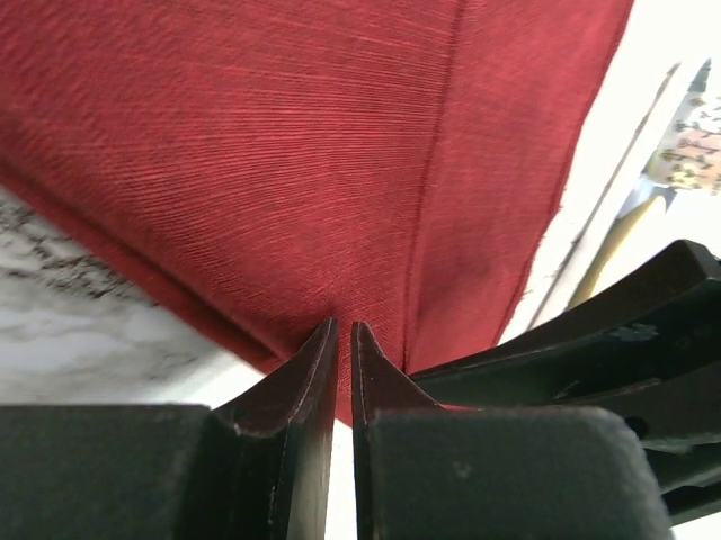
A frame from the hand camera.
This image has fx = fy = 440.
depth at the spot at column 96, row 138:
8.2 cm
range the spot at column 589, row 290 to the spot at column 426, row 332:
22.9 cm
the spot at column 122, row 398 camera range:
11.8 cm
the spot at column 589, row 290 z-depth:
38.6 cm
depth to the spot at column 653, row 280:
15.5 cm
